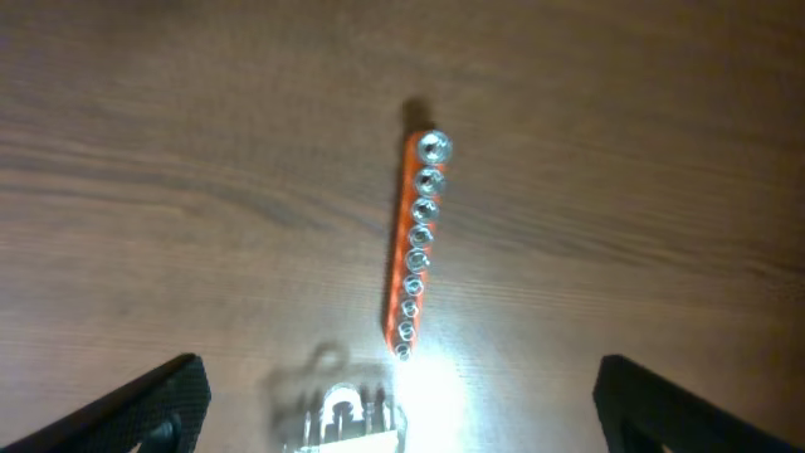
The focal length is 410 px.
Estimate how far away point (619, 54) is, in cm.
22.9
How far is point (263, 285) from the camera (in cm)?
21.6
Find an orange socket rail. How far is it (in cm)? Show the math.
Position in the image: (429, 145)
Endpoints: (391, 349), (431, 131)
Size in the image = √((431 − 391)² + (349 − 131)²) = 222 px
Real size ≈ 12.0 cm
Distance from the camera = focal length × real size / size in the image = 410 × 12.0 / 222 = 22.2 cm
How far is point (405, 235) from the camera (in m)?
0.216
